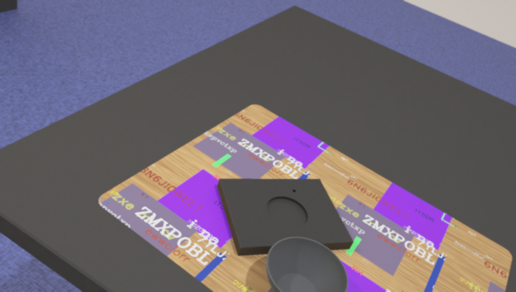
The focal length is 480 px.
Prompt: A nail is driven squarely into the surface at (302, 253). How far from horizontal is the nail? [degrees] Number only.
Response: 30

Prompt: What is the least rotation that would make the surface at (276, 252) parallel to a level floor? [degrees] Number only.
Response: 67

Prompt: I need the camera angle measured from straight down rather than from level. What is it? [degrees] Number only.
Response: 55

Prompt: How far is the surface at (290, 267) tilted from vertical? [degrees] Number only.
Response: 41

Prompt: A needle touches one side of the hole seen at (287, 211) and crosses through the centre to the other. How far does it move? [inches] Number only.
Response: 2

